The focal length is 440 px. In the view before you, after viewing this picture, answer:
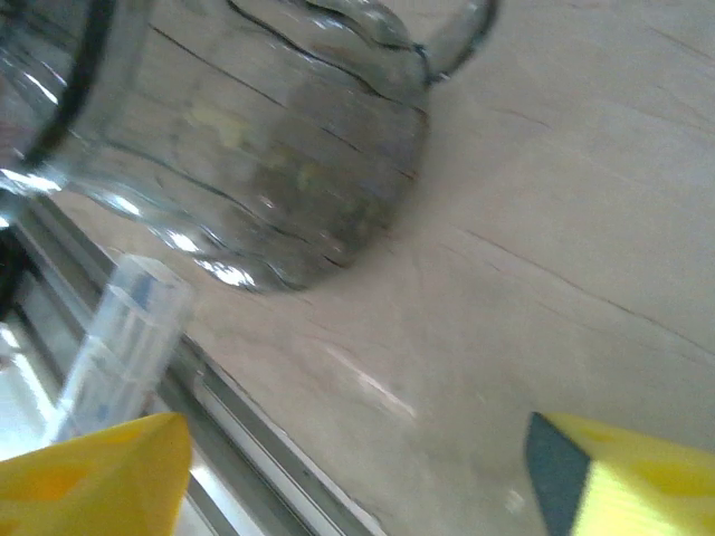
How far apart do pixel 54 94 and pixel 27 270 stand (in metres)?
0.289

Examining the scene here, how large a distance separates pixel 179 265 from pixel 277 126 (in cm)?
13.2

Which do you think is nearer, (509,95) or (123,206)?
(123,206)

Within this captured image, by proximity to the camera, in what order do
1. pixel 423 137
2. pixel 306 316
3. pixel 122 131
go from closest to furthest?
1. pixel 122 131
2. pixel 423 137
3. pixel 306 316

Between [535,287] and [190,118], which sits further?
[535,287]

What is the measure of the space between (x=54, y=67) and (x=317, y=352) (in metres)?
0.115

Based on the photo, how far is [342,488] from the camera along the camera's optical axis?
0.475ft

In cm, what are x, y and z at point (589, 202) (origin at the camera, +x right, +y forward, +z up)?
(6.4, 11.8, 1.8)

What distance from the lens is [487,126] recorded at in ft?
0.447

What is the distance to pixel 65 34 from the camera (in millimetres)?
64

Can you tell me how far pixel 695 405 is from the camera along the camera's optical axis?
100 millimetres

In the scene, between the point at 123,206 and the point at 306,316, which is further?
the point at 306,316

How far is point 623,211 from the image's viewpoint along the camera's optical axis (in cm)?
11.3

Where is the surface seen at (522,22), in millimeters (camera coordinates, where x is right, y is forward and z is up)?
(53, 135, 77)

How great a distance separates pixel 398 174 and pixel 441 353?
2.17 inches

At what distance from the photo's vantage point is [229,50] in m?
0.082

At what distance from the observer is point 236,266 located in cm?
12.7

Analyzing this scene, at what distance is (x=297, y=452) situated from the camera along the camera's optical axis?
6.14 inches

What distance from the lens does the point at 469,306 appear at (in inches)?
5.17

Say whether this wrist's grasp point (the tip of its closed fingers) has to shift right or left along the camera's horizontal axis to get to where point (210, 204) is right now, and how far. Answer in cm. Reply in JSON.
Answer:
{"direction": "left", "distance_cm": 3.4}

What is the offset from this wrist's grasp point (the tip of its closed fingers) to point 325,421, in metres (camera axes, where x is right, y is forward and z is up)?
(-0.011, 0.059, -0.018)

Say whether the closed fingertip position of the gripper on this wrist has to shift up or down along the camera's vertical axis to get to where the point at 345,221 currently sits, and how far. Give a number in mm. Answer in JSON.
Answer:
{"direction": "up", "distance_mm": 48}

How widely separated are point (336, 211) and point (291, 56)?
4.1cm

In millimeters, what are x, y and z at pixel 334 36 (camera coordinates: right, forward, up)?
(-4, 98, 52)

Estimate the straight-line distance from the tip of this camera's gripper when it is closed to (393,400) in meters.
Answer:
0.049

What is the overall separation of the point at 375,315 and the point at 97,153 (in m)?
0.095

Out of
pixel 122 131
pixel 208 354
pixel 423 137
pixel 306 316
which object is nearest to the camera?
pixel 122 131
